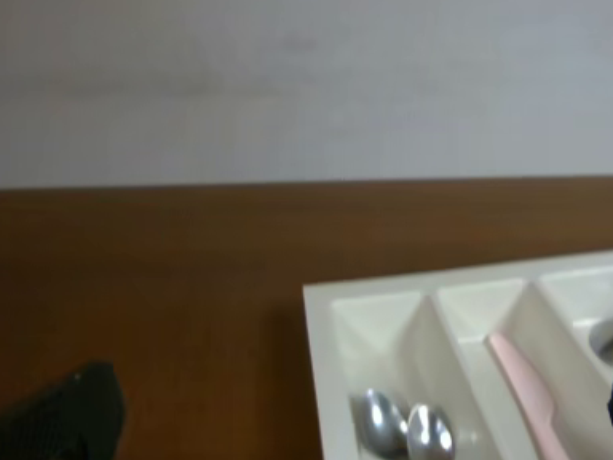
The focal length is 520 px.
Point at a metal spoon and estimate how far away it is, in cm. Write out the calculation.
Position in the image: (430, 438)
Endpoints: (407, 445), (454, 445)
Apparent size = 454 - 407 = 47 px
True size: about 2.7 cm
Depth = focal length * true size / apparent size = 520 * 2.7 / 47 = 29.9 cm
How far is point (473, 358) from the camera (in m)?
0.39
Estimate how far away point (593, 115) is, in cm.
63.0
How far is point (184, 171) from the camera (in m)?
0.63
